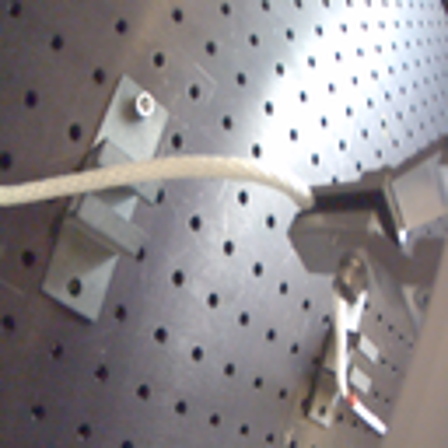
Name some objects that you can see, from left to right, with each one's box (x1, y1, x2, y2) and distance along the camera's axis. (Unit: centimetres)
- white cable connector: [0, 154, 315, 210], 12.9 cm
- gray metal bracket: [42, 77, 168, 322], 13.7 cm
- silver screw: [136, 91, 154, 119], 17.2 cm
- gray metal bracket: [308, 329, 378, 427], 25.3 cm

